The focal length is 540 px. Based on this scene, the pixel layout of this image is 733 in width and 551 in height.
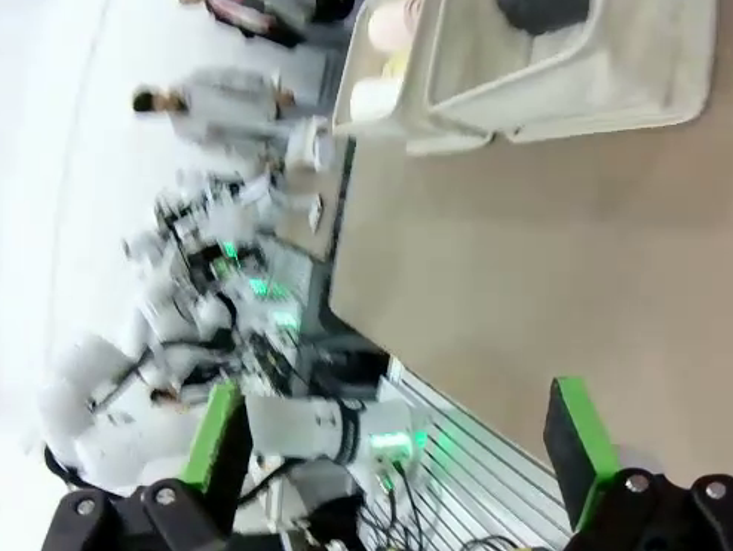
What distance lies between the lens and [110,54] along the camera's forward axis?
15.197ft

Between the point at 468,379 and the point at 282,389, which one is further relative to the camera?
the point at 282,389

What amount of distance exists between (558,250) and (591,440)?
41.8cm

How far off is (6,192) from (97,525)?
546.8cm

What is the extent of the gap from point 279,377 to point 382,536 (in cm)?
117.8

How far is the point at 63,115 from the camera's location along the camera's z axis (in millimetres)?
4490

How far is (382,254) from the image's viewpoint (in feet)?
3.06

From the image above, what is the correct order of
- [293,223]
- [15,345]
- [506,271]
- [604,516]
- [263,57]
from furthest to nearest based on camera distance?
1. [263,57]
2. [15,345]
3. [293,223]
4. [506,271]
5. [604,516]

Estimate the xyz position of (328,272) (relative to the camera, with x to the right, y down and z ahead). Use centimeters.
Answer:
(-14.8, -1.1, 209.8)

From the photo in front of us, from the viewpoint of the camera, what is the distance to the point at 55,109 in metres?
4.45

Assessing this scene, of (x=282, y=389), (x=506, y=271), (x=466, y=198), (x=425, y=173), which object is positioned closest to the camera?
(x=506, y=271)

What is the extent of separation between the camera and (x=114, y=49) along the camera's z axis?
464.3cm

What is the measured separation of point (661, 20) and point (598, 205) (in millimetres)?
185

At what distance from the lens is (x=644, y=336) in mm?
386

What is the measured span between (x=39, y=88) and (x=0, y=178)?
37.27 inches

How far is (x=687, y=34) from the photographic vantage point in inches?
13.03

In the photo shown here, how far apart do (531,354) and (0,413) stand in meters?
5.36

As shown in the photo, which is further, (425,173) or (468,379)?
(425,173)

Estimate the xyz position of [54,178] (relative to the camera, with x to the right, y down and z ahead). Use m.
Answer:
(-2.993, -0.887, 4.496)

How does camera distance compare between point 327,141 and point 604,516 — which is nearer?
point 604,516

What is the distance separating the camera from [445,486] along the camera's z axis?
2.941ft

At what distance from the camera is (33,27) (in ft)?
14.02

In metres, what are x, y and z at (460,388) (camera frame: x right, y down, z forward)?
(0.113, 0.137, 0.635)
